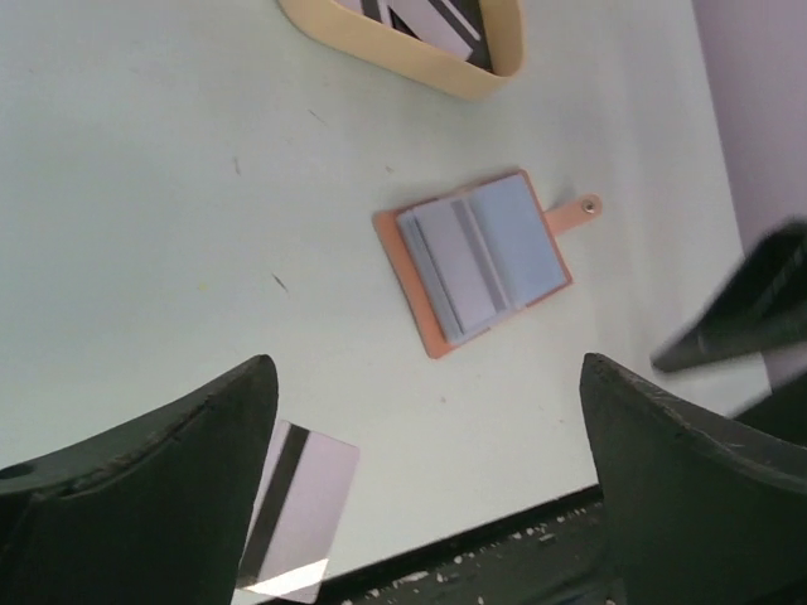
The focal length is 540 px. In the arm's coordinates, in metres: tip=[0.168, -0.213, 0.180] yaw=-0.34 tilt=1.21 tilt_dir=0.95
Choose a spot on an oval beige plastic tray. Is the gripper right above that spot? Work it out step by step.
Oval beige plastic tray: at (455, 74)
Going straight down, the gripper lands at: (234, 400)
Error right in the image ≈ 0.125 m
Error up in the image ≈ 0.232 m
Image right, in the arm's axes = (cos(yaw), sin(yaw)) = (cos(-0.34), sin(-0.34)) = (0.943, -0.333)
Image up, in the arm's axes = (-sin(yaw), cos(yaw)) = (0.333, 0.943)
Move = error right * image right + error up * image up = 0.125 * (0.943, -0.333) + 0.232 * (0.333, 0.943) = (0.195, 0.177) m
New position = tip + move = (0.168, -0.213) + (0.195, 0.177) = (0.363, -0.036) m
Distance to move = sqrt(0.195^2 + 0.177^2) = 0.263 m
Lined up (within 0.02 m)? 0.263 >= 0.02, so no
